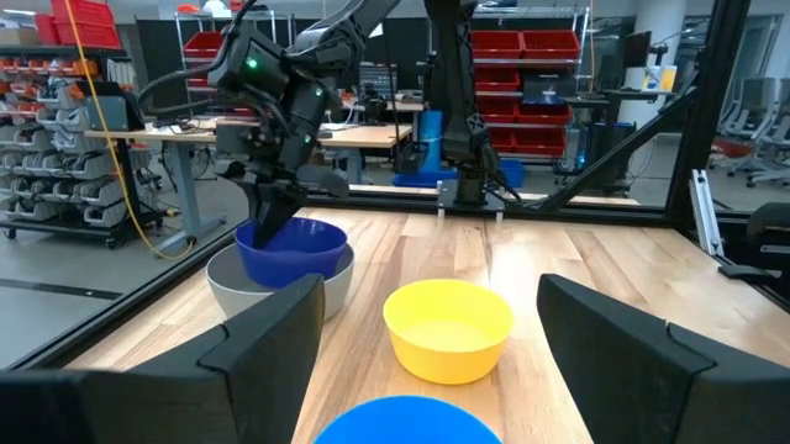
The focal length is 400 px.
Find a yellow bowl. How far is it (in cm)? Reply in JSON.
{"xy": [448, 318], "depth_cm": 41.8}
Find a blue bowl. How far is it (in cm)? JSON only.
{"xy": [298, 239], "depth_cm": 49.4}
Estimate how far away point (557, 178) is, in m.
3.69
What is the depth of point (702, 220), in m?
0.62
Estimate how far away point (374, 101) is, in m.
2.65
